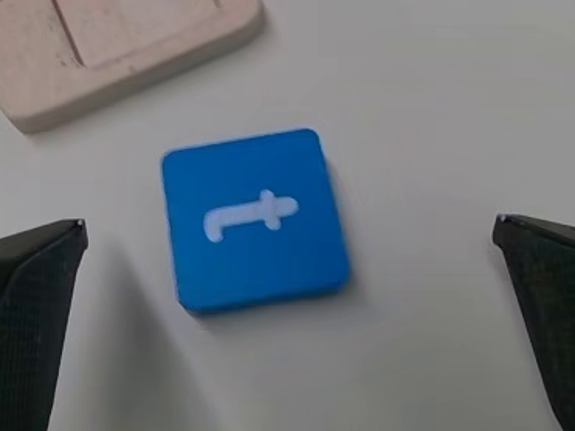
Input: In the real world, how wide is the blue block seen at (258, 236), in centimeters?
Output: around 3.1 cm
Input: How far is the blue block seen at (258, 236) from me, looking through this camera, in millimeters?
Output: around 115 mm
